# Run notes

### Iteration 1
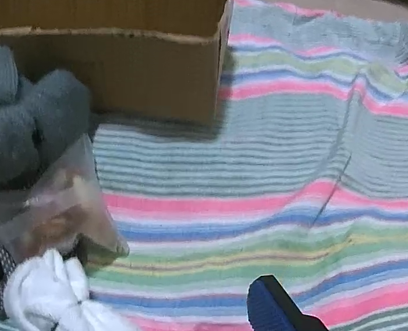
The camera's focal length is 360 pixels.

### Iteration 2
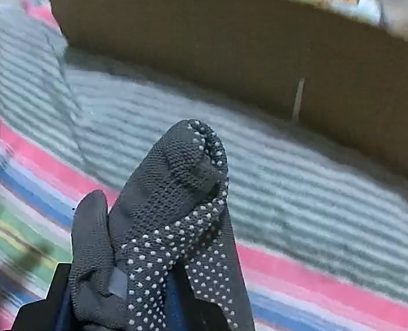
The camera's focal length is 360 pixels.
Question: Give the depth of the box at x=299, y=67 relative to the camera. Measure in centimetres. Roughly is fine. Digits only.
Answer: 13

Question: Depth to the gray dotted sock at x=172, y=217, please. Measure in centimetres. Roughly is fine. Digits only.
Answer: 11

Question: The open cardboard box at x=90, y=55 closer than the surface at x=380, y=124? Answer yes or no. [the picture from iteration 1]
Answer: Yes

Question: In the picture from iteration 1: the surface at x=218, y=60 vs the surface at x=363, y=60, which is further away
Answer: surface at x=363, y=60

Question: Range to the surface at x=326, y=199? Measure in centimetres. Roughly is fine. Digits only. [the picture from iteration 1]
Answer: 20

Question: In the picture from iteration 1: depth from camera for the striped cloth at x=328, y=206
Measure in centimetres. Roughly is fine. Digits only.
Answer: 21

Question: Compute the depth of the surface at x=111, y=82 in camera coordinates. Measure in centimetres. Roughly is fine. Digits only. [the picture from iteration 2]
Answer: 18

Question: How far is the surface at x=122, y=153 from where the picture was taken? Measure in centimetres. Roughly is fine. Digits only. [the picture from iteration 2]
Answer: 17

